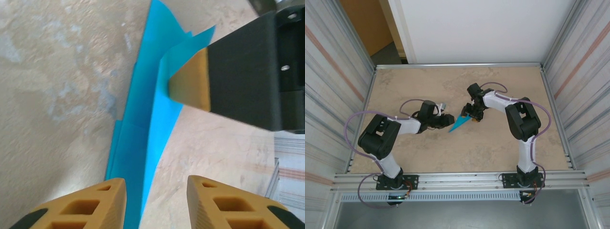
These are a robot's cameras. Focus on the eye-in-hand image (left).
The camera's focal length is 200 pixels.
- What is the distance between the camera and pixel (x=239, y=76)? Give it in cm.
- approximately 10.1 centimetres
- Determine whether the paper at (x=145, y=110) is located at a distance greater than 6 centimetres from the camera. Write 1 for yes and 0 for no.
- 1
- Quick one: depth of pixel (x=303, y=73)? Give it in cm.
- approximately 9.7 centimetres
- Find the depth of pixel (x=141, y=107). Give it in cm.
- approximately 14.1 centimetres
